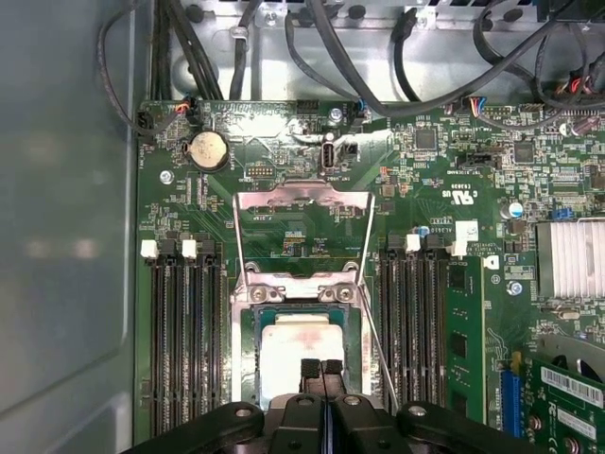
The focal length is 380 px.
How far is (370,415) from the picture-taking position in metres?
0.103

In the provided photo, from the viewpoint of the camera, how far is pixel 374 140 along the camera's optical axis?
0.213 meters

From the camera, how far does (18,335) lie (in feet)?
0.387

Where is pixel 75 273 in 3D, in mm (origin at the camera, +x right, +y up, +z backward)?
(-91, -17, -150)

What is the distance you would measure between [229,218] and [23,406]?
119 millimetres

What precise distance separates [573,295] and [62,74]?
0.262m

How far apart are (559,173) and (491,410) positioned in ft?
0.462

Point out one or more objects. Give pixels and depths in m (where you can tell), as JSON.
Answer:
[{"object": "green card", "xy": [567, 388], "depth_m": 0.164}, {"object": "finned heatsink", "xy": [572, 260], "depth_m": 0.201}, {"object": "cpu cover", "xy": [302, 199]}]

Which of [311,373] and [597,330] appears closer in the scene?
[311,373]

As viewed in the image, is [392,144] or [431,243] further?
[392,144]

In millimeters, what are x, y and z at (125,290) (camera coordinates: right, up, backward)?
(-91, -31, -195)

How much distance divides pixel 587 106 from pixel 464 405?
18.1 cm

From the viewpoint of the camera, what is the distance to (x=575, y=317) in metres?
0.209

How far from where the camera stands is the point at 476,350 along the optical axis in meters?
0.178

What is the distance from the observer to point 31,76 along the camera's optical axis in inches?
4.79

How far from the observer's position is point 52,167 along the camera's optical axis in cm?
13.4

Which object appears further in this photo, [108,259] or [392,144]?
[392,144]

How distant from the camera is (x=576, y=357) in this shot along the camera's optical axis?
16.4 centimetres
